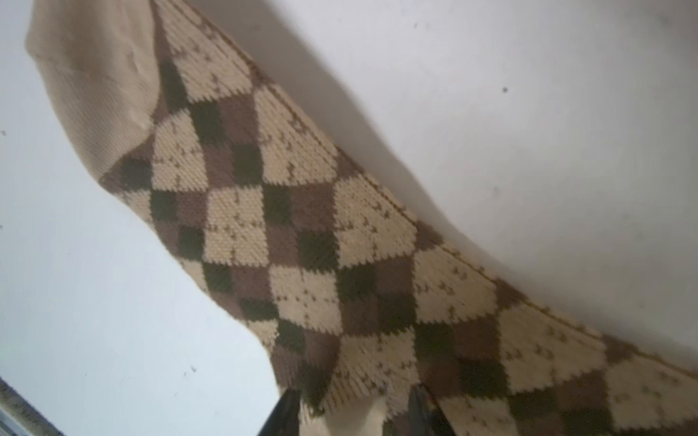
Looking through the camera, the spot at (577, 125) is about 0.082 m away.
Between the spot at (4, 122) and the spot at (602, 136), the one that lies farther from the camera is the spot at (4, 122).
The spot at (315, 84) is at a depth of 0.094 m.
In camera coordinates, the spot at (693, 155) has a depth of 0.078 m.
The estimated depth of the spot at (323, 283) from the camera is 0.102 m.
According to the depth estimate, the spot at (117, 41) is 0.098 m from the camera.
